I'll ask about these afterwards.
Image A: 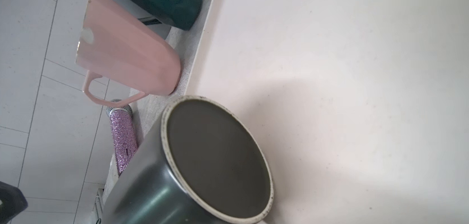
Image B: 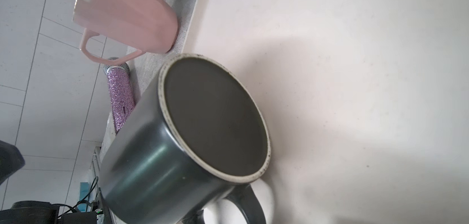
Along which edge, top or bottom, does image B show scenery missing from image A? bottom
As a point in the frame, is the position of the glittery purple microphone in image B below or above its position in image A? above
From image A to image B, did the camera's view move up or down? down
